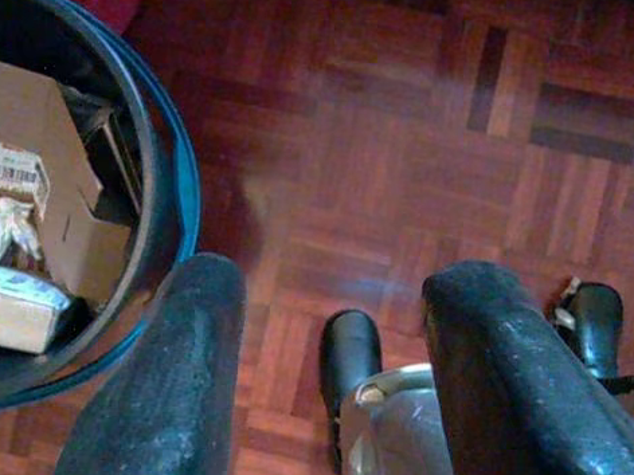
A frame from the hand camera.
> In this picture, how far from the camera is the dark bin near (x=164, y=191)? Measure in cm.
40.6 centimeters
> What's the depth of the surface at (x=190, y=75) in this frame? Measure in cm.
67.0 centimeters
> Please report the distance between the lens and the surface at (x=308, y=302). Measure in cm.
66.4 centimeters
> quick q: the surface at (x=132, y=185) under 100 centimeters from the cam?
yep
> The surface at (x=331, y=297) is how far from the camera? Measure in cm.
66.1 centimeters
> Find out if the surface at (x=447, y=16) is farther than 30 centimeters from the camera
yep
